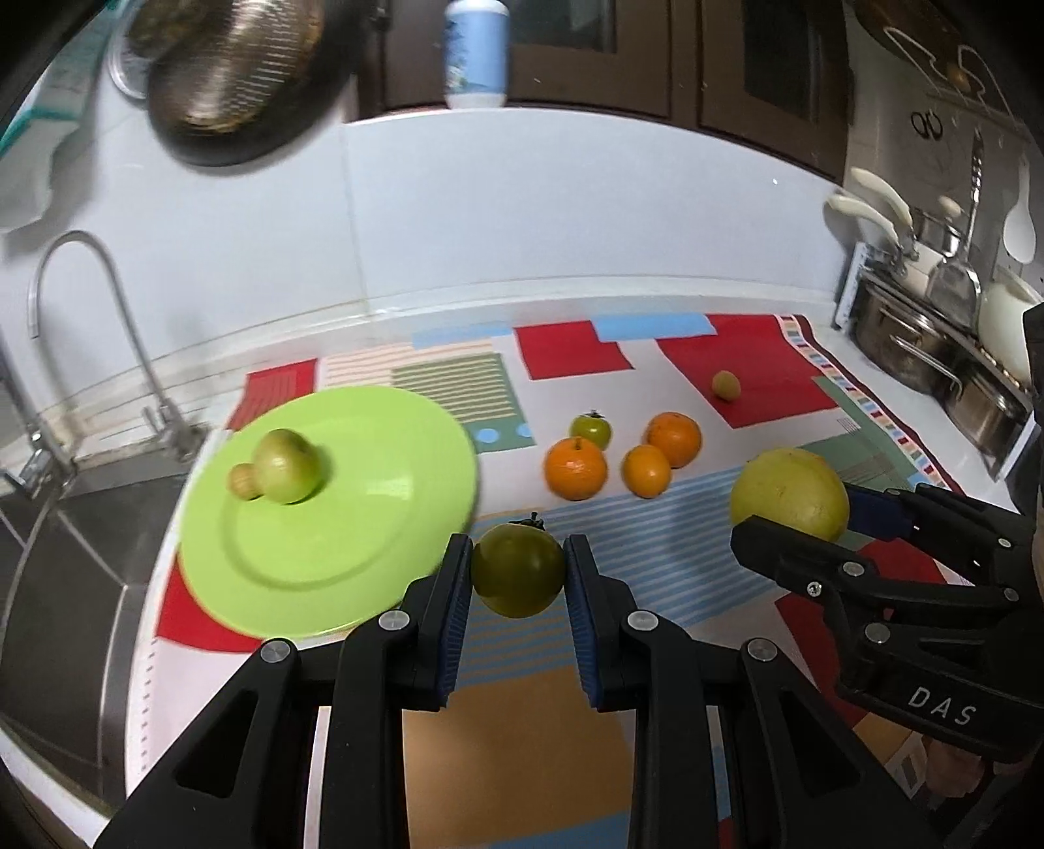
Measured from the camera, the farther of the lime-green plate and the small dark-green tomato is the lime-green plate.
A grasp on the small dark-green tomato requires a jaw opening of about 29 millimeters.
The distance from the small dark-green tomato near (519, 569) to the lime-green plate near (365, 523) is 161 millimeters.
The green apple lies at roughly 225 millimeters from the camera.
